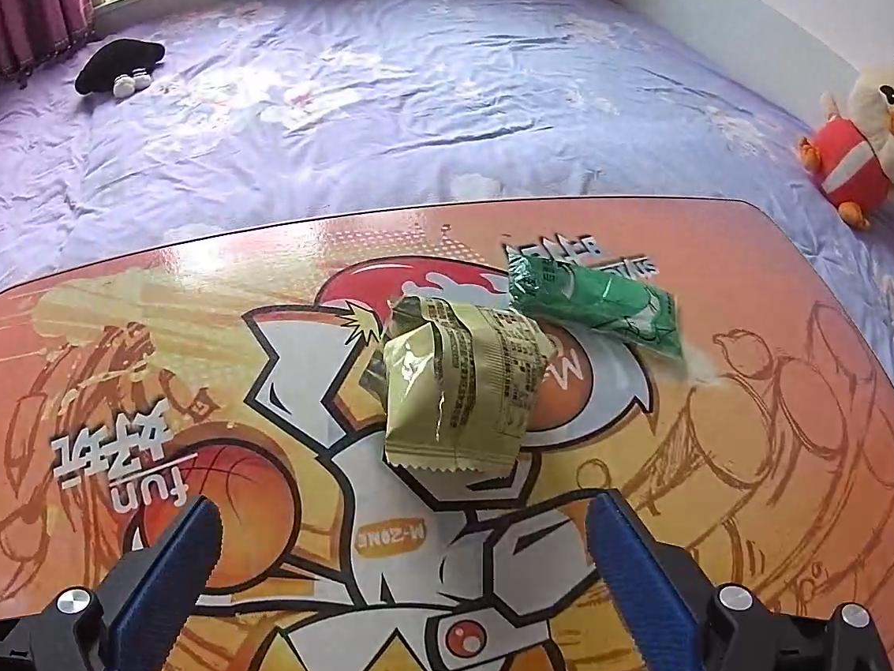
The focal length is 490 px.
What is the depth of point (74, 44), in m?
0.90
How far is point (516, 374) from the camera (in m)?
0.14
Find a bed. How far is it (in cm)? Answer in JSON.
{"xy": [376, 106], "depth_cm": 80.1}
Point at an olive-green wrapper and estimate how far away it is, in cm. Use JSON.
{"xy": [459, 387], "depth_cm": 13.2}
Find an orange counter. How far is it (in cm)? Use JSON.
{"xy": [108, 399], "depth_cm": 17.4}
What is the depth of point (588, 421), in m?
0.18
